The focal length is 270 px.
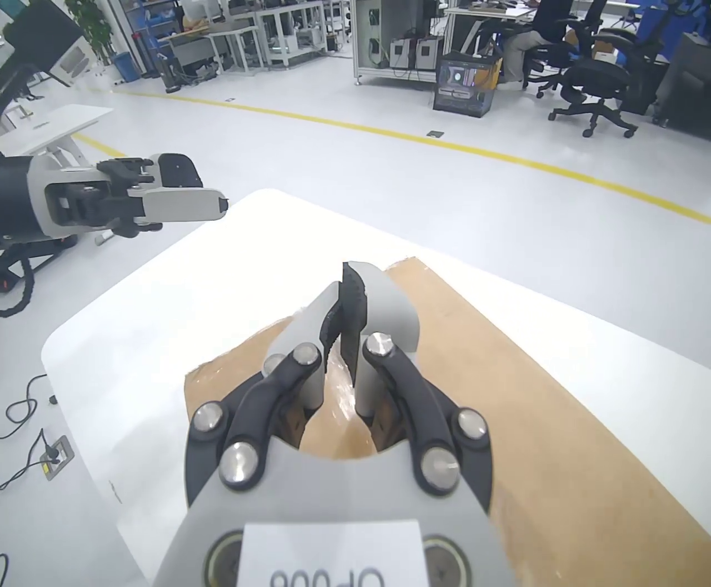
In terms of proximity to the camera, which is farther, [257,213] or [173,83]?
[173,83]

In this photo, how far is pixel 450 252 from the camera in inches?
52.54

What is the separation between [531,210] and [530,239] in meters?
0.262

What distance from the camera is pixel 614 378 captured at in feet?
1.040

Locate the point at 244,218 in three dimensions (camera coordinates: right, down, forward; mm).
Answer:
(-234, -158, 633)

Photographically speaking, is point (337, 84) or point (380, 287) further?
point (337, 84)

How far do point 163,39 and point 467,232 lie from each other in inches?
201.14

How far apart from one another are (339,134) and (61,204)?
2514 millimetres

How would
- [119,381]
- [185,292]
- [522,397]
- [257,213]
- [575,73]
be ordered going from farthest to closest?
[575,73]
[257,213]
[185,292]
[119,381]
[522,397]

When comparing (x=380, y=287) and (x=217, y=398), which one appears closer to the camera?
(x=380, y=287)

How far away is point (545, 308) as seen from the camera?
1.300 feet

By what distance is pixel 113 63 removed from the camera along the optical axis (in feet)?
13.241

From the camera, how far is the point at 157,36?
12.131 ft

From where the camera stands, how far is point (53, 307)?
1.343 metres

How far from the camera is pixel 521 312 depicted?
398 mm

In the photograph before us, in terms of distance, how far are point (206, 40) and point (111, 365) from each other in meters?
5.435

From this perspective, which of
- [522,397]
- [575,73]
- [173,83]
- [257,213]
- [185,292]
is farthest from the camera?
[173,83]

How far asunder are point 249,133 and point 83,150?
1949mm

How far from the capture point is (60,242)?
158.9 centimetres

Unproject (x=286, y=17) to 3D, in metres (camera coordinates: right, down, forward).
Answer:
(-0.788, -3.900, 3.633)

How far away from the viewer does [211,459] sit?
0.063 meters

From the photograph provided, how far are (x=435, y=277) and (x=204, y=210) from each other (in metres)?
0.202

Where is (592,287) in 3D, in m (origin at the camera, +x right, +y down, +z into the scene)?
(1.136, 0.009, 1.121)
